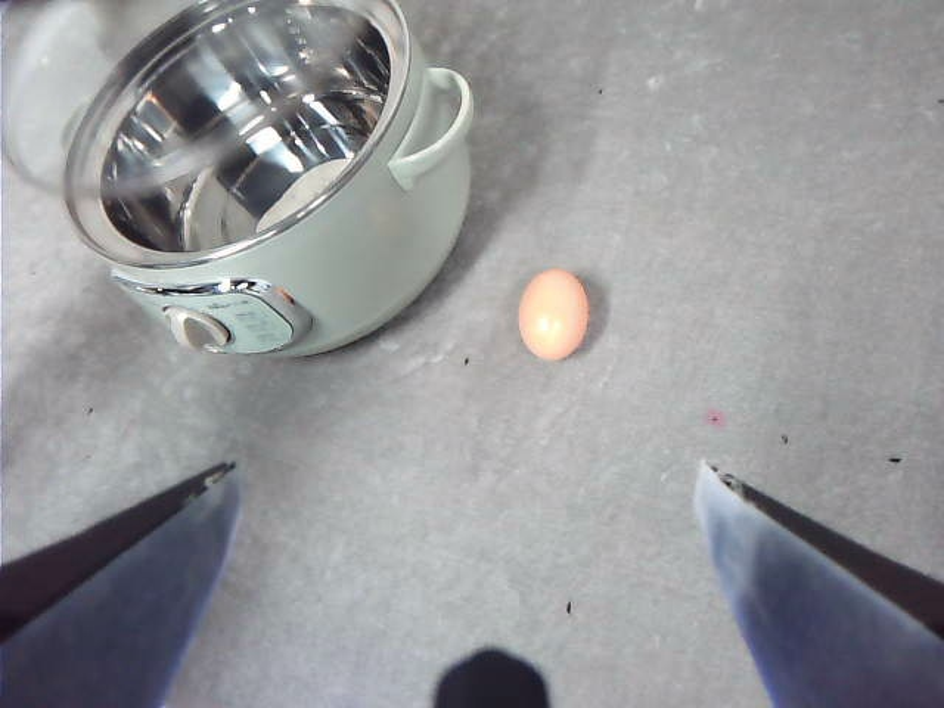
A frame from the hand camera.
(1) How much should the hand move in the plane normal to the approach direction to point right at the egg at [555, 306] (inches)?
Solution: 1.7 right, 1.7 down
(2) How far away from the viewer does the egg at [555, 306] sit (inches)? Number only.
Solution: 15.4
